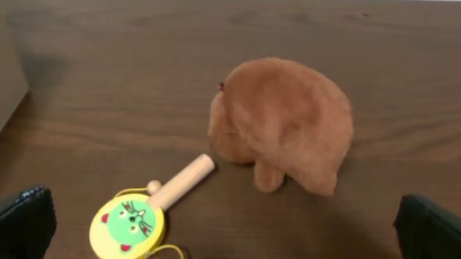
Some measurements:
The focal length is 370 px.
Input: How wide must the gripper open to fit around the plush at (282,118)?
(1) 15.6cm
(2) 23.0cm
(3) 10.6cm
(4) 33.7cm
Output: (3) 10.6cm
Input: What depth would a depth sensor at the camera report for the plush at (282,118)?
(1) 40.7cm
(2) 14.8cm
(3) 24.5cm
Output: (3) 24.5cm
